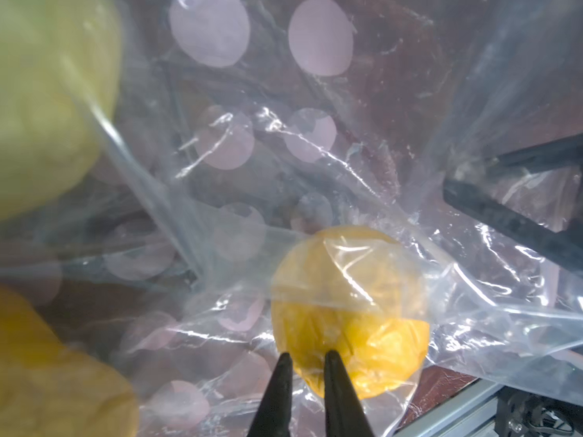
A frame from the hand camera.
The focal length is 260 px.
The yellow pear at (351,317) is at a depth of 9 centimetres.
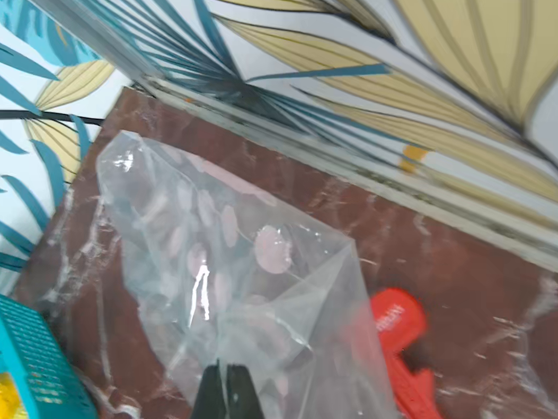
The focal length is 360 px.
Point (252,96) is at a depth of 41 centimetres.
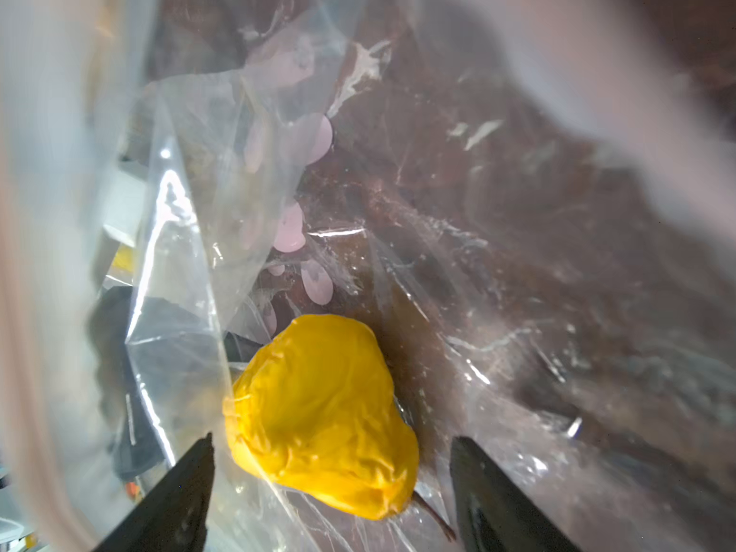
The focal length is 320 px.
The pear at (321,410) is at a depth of 12 centimetres.
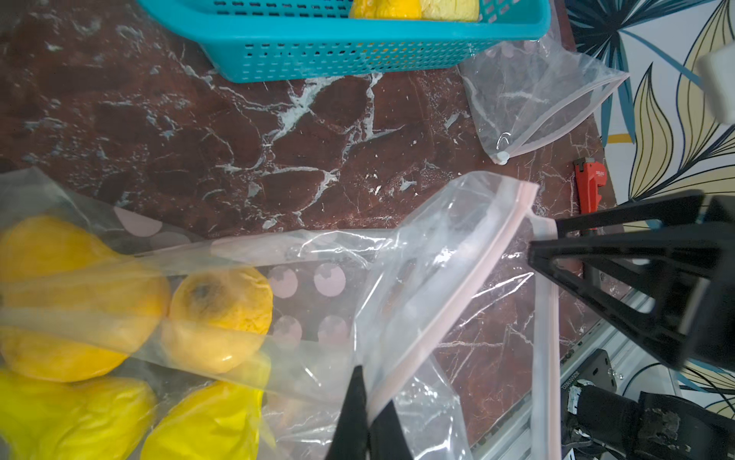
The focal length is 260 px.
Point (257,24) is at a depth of 14 centimetres.
